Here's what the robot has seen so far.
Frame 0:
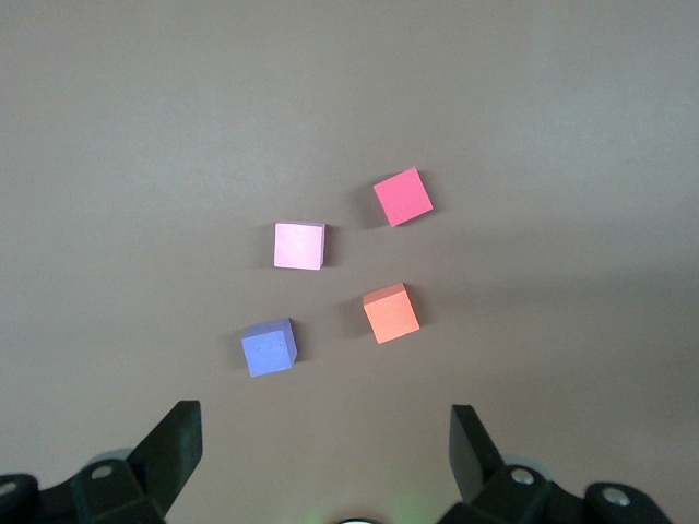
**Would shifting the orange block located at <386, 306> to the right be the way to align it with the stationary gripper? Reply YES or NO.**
NO

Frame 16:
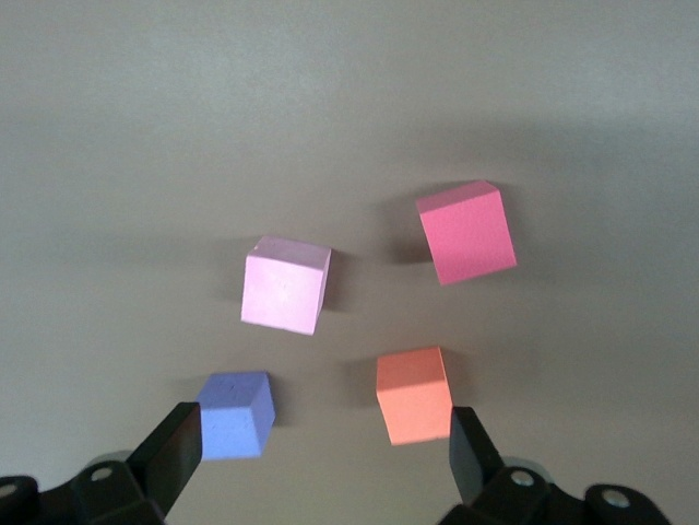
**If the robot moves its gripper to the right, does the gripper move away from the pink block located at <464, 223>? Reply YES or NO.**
NO

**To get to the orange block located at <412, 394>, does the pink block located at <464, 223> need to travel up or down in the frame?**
down

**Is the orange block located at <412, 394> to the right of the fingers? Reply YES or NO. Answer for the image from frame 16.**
YES

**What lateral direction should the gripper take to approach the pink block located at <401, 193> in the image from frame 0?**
right

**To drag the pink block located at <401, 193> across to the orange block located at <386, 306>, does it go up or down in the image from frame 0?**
down

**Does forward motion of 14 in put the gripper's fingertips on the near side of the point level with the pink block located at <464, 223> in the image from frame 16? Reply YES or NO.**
NO

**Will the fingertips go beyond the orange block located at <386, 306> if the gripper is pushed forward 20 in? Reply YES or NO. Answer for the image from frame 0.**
YES

